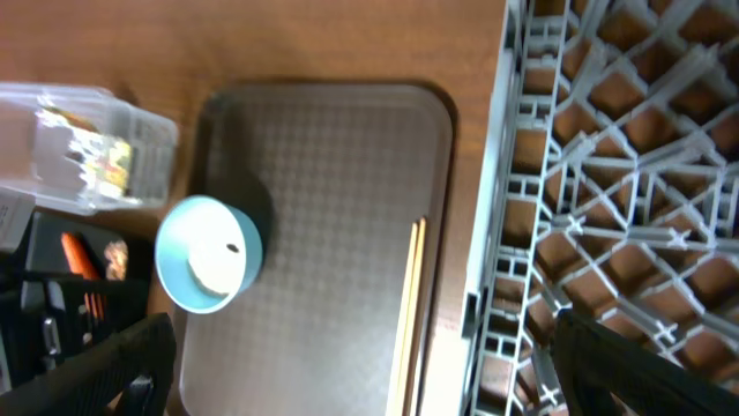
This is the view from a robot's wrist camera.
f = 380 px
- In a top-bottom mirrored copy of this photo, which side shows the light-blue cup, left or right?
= left
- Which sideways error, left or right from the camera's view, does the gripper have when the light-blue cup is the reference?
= right
